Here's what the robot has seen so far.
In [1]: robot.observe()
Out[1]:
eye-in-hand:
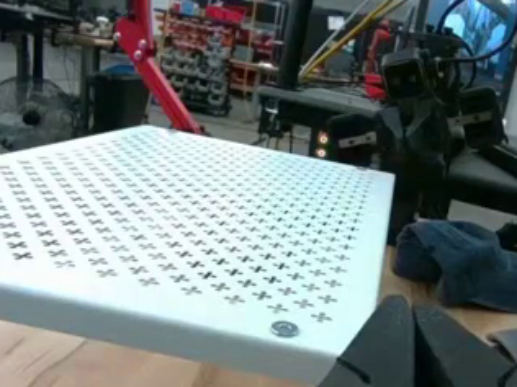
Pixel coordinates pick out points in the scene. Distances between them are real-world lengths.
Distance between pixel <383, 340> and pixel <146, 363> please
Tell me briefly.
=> roughly 30.7 cm
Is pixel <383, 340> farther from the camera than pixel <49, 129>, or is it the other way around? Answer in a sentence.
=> It's pixel <49, 129>.
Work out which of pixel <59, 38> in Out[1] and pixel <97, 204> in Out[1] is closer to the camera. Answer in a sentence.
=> The nearer one is pixel <97, 204> in Out[1].
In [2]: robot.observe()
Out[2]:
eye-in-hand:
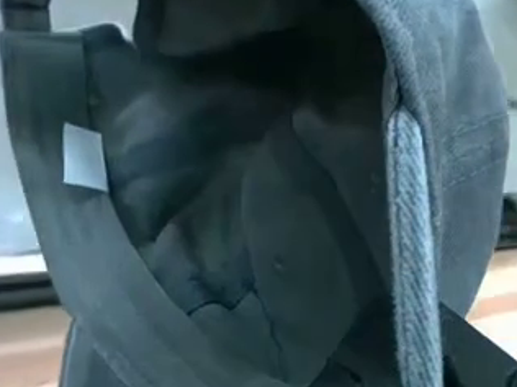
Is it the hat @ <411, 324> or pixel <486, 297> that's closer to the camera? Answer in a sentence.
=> The hat @ <411, 324> is nearer the lens.
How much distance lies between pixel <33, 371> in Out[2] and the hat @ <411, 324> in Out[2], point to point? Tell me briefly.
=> Just about 36.4 cm.
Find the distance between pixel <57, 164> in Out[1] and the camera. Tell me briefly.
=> Looks like 33.7 cm.
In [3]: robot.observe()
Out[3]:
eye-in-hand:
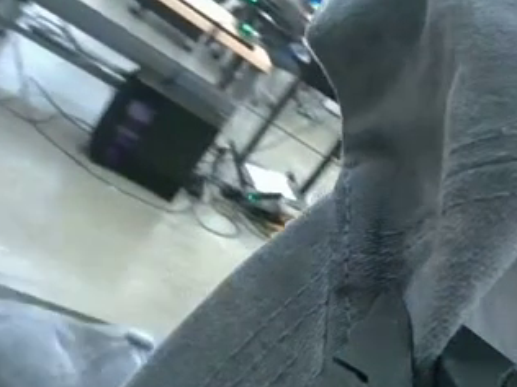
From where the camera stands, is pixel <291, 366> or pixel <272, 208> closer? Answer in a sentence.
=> It looks like pixel <291, 366> is nearer.
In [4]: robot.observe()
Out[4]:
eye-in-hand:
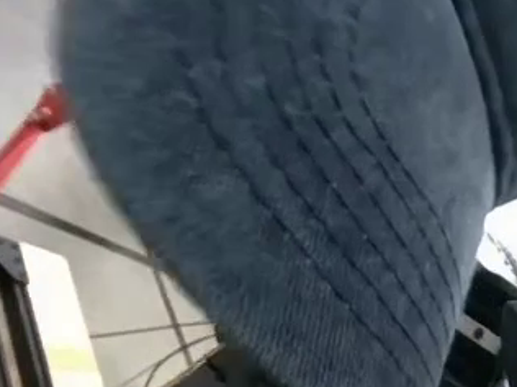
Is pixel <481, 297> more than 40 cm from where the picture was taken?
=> no
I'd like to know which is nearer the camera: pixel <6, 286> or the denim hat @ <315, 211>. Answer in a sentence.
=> The closer one is the denim hat @ <315, 211>.
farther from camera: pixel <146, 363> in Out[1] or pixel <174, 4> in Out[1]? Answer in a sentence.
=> Pixel <174, 4> in Out[1] lies farther out.
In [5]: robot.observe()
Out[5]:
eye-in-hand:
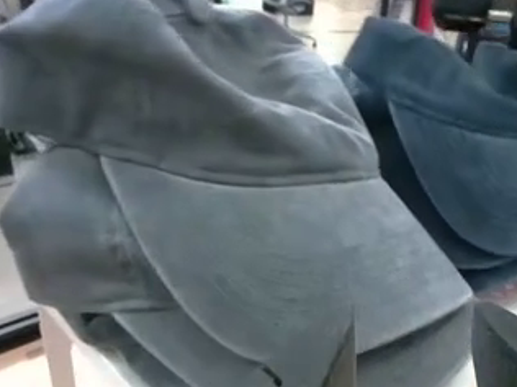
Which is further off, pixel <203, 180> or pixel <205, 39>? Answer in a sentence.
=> Pixel <205, 39> is farther.
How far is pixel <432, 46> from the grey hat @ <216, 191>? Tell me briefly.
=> roughly 20.6 cm
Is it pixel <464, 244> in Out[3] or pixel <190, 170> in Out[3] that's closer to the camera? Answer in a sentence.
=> Pixel <464, 244> in Out[3] is closest.
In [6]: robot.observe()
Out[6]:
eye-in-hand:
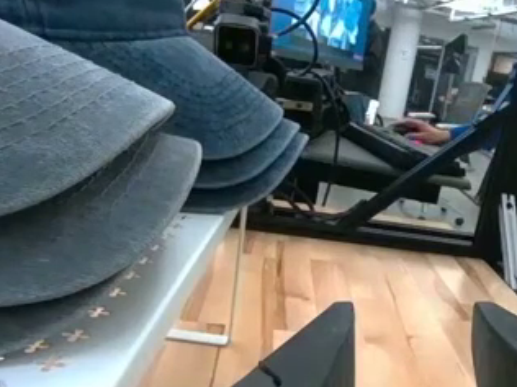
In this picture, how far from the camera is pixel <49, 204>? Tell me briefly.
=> 18.3 cm, roughly.
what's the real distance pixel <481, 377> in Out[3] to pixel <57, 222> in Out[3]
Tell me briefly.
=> 250.5 cm
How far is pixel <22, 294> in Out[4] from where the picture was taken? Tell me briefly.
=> About 69.9 cm from the camera.
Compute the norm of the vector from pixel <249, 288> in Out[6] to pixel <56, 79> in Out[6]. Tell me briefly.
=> 34.0 cm
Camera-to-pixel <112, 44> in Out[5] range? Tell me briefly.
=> Maybe 21.5 cm.
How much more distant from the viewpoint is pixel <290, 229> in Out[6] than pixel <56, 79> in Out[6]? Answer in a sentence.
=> Depth difference is 47.3 cm.
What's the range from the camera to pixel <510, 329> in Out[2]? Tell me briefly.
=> Somewhere near 54.5 cm.
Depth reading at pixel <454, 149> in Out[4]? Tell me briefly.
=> Approximately 9.5 cm.
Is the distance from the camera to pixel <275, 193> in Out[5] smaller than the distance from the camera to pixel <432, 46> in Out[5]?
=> yes
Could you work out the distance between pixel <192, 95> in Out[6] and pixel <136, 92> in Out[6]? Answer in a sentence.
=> They're about 12.5 cm apart.
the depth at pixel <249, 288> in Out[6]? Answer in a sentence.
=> I'd estimate 50.7 cm.
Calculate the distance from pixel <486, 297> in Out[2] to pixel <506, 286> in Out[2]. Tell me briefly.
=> Roughly 4.2 cm.
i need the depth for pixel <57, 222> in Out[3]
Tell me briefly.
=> Somewhere near 242.1 cm.
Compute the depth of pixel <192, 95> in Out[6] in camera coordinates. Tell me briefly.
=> Approximately 34.1 cm.
